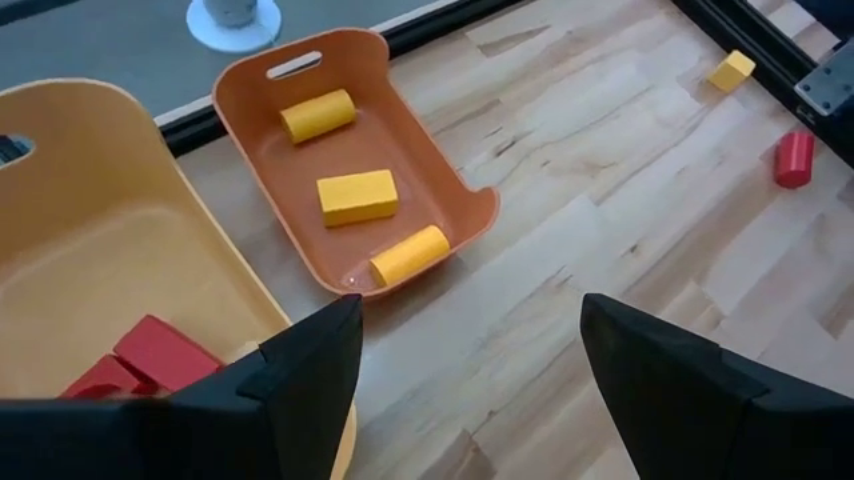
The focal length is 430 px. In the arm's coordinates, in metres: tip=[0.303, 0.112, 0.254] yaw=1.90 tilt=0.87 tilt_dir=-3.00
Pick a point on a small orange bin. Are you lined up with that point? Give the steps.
Small orange bin: pixel (247, 114)
Spot straight below the gripper: (377, 425)
Gap right in the image ~ -0.122 m
Gap up in the image ~ 0.222 m
Image right, in the arm's axes = (cos(yaw), sin(yaw)) = (cos(1.90), sin(1.90)) = (-0.323, 0.946)
Image up, in the arm's axes = (-sin(yaw), cos(yaw)) = (-0.946, -0.323)
Move = gap right * image right + gap up * image up = -0.122 * (-0.323, 0.946) + 0.222 * (-0.946, -0.323) = (-0.171, -0.187) m
New position = tip + move = (0.303, 0.112) + (-0.171, -0.187) = (0.132, -0.075) m
Length of the move = sqrt((-0.171)**2 + (-0.187)**2) = 0.253 m
Lined up (within 0.02 m)? 0.253 >= 0.02, so no
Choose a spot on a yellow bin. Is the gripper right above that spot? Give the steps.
Yellow bin: pixel (120, 240)
Spot straight below the gripper: (377, 425)
Gap right in the image ~ -0.202 m
Gap up in the image ~ 0.124 m
Image right, in the arm's axes = (cos(yaw), sin(yaw)) = (cos(1.90), sin(1.90)) = (-0.323, 0.946)
Image up, in the arm's axes = (-sin(yaw), cos(yaw)) = (-0.946, -0.323)
Move = gap right * image right + gap up * image up = -0.202 * (-0.323, 0.946) + 0.124 * (-0.946, -0.323) = (-0.052, -0.231) m
New position = tip + move = (0.303, 0.112) + (-0.052, -0.231) = (0.251, -0.119) m
Length of the move = sqrt((-0.052)**2 + (-0.231)**2) = 0.237 m
Lined up (within 0.02 m)? 0.237 >= 0.02, so no
